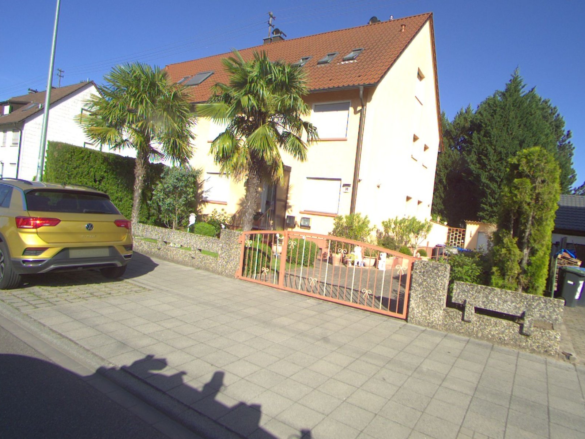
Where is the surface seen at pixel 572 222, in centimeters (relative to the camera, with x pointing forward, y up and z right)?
(2013, -16, 1642)

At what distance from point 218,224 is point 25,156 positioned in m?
24.3

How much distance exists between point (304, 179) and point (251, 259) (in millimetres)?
6458

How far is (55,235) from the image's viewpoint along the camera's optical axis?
5394 mm

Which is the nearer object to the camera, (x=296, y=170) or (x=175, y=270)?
(x=175, y=270)

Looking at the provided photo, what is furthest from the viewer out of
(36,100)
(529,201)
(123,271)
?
(36,100)

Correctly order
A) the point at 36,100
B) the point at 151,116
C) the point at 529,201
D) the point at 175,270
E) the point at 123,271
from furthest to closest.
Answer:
the point at 36,100 → the point at 151,116 → the point at 175,270 → the point at 123,271 → the point at 529,201

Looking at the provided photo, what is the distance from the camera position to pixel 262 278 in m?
7.97

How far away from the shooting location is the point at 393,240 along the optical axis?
11887mm

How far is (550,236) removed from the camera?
4734 mm

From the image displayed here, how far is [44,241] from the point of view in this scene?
17.5 ft

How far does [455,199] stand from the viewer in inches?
1452

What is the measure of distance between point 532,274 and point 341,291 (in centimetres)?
359

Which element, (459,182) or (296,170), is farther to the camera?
(459,182)

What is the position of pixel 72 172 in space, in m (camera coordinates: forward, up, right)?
(12.54, 1.48, -7.27)

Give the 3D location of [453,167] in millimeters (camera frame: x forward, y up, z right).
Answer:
(35927, 5095, 16466)

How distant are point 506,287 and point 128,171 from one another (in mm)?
13432

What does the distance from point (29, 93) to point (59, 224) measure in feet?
155

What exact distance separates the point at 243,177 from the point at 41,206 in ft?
14.3

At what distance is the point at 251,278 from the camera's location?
748 cm

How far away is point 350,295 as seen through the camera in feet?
23.3

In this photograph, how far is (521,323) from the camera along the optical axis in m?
5.43

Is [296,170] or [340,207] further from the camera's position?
[296,170]
